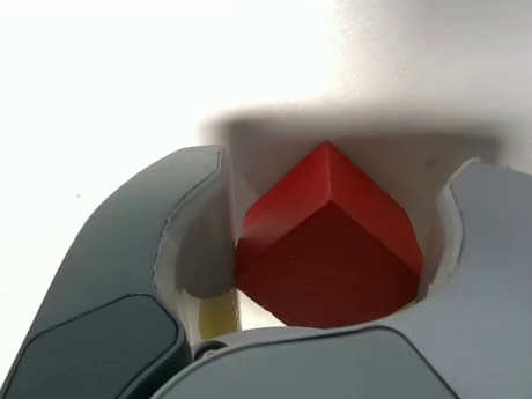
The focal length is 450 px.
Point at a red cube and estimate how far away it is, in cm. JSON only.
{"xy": [331, 253], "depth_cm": 11.7}
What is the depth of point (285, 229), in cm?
12.0
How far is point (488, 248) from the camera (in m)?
0.072
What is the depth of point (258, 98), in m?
0.145
